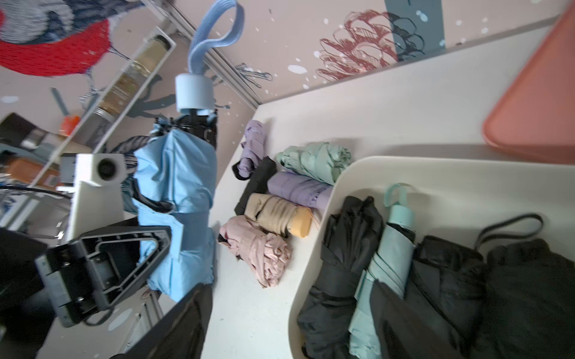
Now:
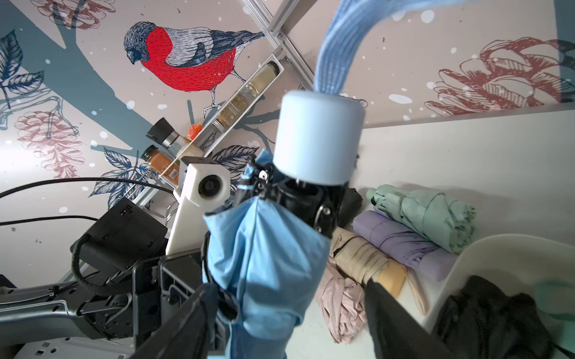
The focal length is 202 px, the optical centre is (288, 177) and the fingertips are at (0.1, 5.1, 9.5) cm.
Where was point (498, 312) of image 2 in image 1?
[357, 214]
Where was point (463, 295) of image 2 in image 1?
[340, 212]
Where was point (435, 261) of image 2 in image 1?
[326, 195]
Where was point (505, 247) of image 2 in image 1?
[363, 170]
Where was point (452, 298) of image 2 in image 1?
[332, 216]
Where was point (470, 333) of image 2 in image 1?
[342, 233]
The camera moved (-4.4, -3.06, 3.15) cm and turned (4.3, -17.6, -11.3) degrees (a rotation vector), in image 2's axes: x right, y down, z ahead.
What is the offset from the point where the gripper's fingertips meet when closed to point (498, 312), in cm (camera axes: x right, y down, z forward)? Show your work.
In image 1: (357, 214)
Lens distortion: small
With the camera's turn undone = (357, 214) rotated by (-4.3, 17.6, 11.3) degrees = (427, 260)
Disparity in x = 427 − 498 = -71 px
Pixels from centre = 427 − 288 = 139 px
Depth = (focal length × move right − pixels from centre × move ahead) ÷ disparity = (202 × (-4.4) − 139 × 3.15) ÷ (-71) = (-888.8 − 437.85) ÷ (-71) = -1326.65 ÷ (-71) = 18.7 cm
Right of the camera ≈ 19.6 cm
Down from the camera ≈ 11.8 cm
Offset = (right, down, depth) − fingertips = (19.6, 11.8, 18.7) − (0.1, 5.1, 9.5) = (19.5, 6.7, 9.2) cm
Would closing now pinch that exact spot? no
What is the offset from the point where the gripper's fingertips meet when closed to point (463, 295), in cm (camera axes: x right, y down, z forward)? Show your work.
In image 1: (340, 212)
Lens distortion: small
With the camera's turn undone = (340, 212) rotated by (-4.3, 17.6, 11.3) degrees = (404, 252)
Disparity in x = 404 − 463 = -59 px
Pixels from centre = 404 − 288 = 116 px
Depth = (focal length × move right − pixels from centre × move ahead) ÷ disparity = (202 × (-4.4) − 116 × 3.15) ÷ (-59) = (-888.8 − 365.4) ÷ (-59) = -1254.2 ÷ (-59) = 21.3 cm
Right of the camera ≈ 18.5 cm
Down from the camera ≈ 11.8 cm
Offset = (right, down, depth) − fingertips = (18.5, 11.8, 21.3) − (0.1, 5.1, 9.5) = (18.4, 6.7, 11.8) cm
Would closing now pinch that exact spot? no
